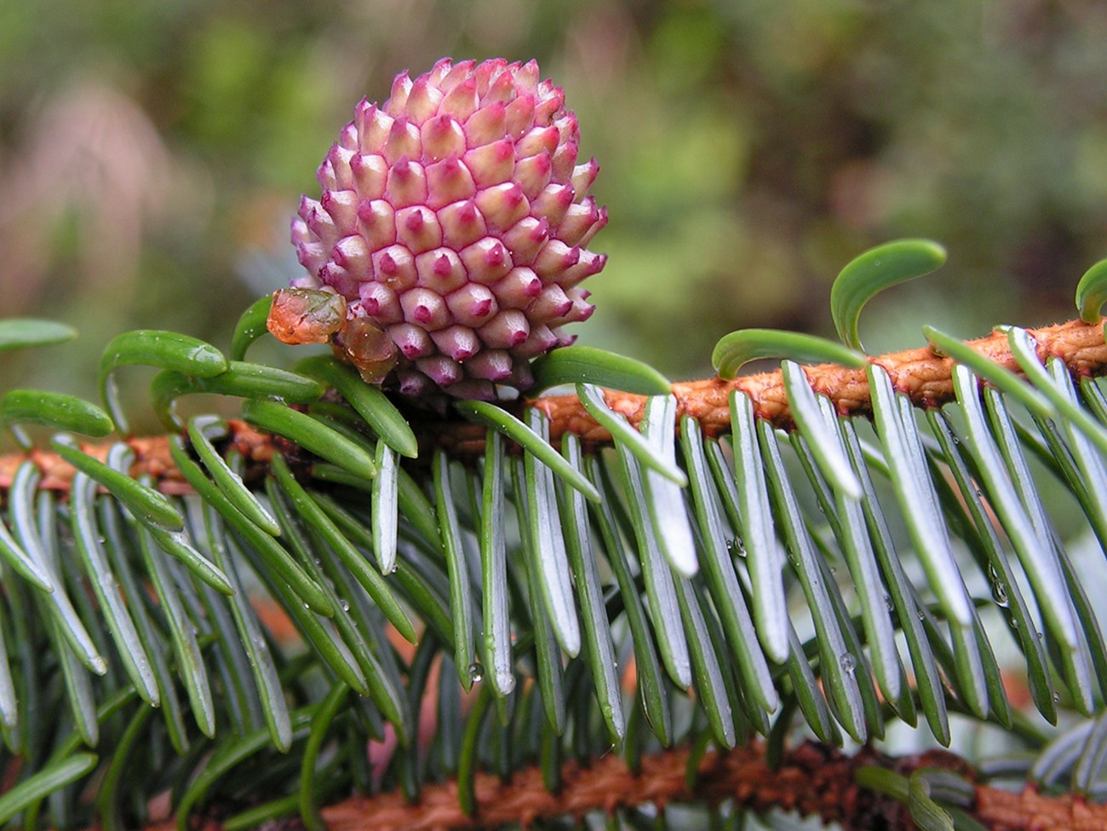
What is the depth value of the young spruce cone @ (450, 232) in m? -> 0.084 m
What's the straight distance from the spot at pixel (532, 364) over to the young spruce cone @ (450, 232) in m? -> 0.012 m
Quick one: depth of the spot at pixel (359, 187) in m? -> 0.086 m
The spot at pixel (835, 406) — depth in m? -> 0.086 m
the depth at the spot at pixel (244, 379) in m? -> 0.086 m
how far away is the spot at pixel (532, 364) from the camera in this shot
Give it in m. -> 0.091 m
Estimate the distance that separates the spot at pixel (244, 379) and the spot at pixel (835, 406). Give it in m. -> 0.039 m
